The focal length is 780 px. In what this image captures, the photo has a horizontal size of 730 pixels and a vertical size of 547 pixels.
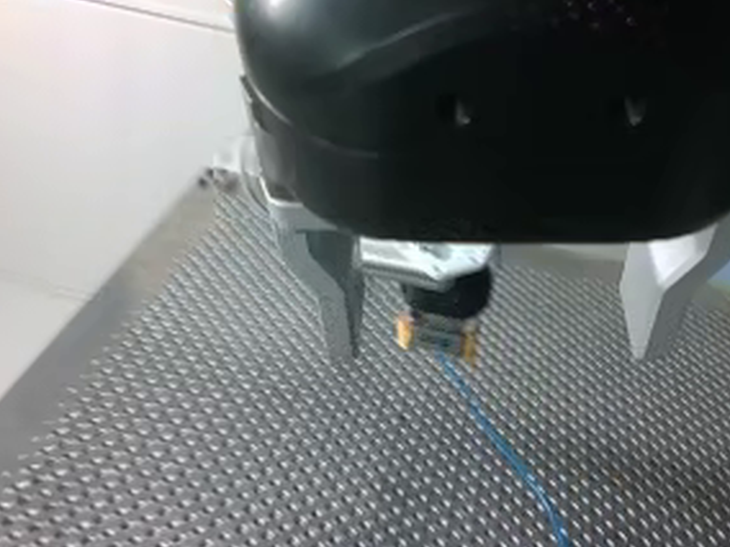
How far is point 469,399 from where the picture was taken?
75.4 centimetres

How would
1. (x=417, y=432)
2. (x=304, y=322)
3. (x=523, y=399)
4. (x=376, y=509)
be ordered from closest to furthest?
(x=376, y=509) < (x=417, y=432) < (x=523, y=399) < (x=304, y=322)

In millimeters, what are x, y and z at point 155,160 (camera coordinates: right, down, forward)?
(-412, -223, 1607)

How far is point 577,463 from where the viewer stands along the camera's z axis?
0.700m

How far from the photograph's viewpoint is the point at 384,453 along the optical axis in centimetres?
68.3

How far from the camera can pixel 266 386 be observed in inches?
28.97

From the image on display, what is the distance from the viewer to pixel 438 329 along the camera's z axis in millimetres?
634

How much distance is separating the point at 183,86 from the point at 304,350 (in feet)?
2.889

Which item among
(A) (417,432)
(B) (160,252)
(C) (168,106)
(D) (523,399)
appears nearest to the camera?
(A) (417,432)

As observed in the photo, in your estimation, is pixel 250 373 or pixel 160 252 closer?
pixel 250 373

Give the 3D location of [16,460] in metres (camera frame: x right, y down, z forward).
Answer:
(-0.269, 0.147, 0.632)

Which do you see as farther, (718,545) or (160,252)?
(160,252)

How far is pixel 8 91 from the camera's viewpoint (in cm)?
159.5

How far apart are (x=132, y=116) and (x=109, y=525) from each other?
111.7 cm

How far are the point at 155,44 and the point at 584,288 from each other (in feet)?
3.083

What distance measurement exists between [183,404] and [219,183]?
1.344 feet

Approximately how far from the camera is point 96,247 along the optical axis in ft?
5.785

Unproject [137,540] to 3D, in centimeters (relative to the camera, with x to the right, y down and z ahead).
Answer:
(-16.6, 19.6, 58.5)

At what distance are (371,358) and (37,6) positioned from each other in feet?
3.518

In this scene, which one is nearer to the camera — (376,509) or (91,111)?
(376,509)

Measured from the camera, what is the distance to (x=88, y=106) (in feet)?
5.161

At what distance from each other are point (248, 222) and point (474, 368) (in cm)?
34.7

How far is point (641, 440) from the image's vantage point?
733mm
